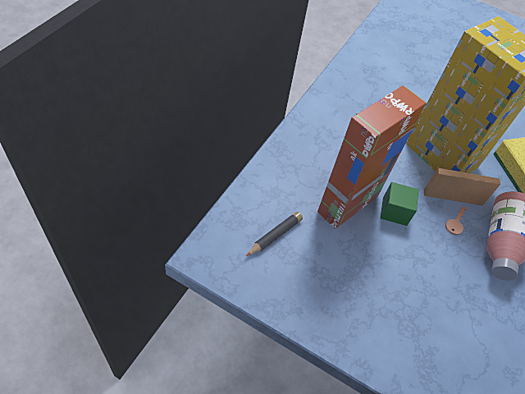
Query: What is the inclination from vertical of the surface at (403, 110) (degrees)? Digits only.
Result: 90
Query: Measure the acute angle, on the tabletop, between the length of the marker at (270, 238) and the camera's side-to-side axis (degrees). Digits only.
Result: 43
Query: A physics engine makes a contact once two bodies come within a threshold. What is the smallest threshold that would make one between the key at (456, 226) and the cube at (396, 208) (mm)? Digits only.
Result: 54
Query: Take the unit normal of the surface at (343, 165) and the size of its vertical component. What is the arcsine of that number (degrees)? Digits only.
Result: 0
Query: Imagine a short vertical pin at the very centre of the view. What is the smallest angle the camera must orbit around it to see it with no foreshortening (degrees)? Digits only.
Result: 54
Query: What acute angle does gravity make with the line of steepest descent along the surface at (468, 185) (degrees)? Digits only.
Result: 0
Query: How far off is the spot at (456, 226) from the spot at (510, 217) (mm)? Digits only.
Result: 70
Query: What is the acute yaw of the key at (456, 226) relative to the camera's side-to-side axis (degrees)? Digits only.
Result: 64
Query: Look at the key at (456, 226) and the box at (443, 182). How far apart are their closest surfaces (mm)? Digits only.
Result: 8
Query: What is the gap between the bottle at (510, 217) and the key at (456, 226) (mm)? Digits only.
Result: 33
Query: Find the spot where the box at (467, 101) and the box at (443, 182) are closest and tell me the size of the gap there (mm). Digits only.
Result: 17
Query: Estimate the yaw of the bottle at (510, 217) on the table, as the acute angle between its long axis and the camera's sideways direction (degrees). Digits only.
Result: 67
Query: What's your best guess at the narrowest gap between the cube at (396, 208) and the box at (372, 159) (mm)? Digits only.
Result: 7
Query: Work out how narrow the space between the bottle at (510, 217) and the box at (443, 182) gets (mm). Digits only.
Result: 8
